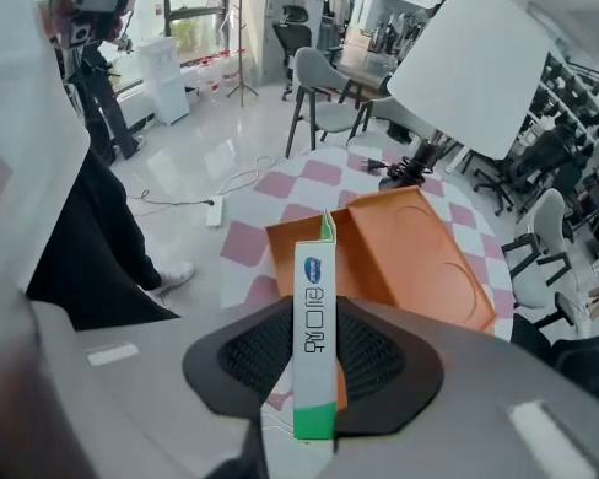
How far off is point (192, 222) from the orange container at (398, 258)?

1193 mm

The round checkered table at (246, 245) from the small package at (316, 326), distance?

213 mm

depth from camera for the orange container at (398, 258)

220 mm

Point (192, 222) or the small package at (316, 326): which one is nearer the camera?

the small package at (316, 326)

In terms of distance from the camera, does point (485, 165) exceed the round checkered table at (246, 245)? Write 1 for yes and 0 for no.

1

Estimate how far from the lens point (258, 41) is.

1564 mm

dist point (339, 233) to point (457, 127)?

220 mm

